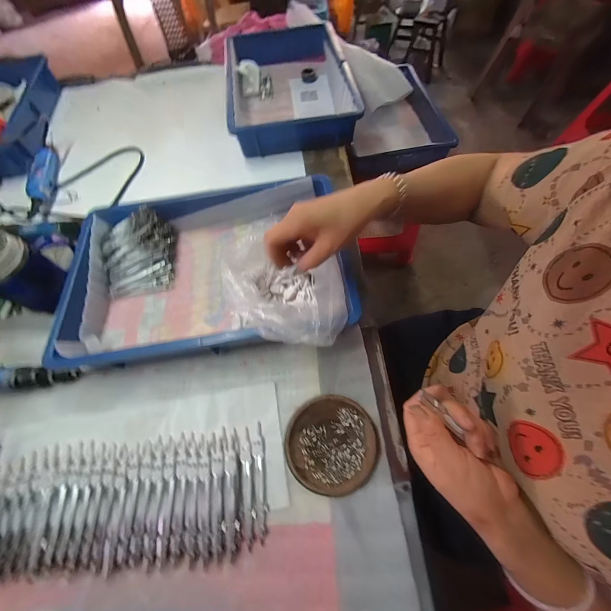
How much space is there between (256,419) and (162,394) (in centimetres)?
14.9

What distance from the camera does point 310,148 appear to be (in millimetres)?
641

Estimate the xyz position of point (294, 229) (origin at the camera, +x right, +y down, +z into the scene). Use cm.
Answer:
(-1.2, -8.2, 29.3)

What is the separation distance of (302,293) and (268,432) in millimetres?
206

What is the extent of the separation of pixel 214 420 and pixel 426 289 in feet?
3.646

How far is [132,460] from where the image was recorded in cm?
35.6

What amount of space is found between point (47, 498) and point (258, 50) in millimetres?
1071

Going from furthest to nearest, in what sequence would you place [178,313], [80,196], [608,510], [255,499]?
[80,196] → [178,313] → [255,499] → [608,510]

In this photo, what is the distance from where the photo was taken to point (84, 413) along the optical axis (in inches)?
15.57

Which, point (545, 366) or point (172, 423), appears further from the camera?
point (172, 423)

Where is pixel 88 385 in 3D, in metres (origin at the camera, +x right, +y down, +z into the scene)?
(-0.332, 0.123, 0.415)

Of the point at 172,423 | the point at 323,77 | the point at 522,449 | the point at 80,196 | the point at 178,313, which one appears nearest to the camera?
the point at 522,449

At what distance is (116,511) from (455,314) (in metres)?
0.625

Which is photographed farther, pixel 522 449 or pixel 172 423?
pixel 172 423

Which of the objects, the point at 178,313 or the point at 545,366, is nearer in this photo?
the point at 545,366

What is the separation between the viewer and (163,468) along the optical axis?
346mm

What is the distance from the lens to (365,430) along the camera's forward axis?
35.5 centimetres

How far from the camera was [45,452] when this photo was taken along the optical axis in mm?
369

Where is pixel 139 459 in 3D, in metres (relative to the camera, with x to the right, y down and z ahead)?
(-0.217, 0.201, 0.355)

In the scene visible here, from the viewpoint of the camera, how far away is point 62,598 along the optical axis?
12.18 inches

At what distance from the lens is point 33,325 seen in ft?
1.461

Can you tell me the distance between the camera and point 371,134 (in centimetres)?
85.4

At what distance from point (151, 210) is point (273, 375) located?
363 millimetres
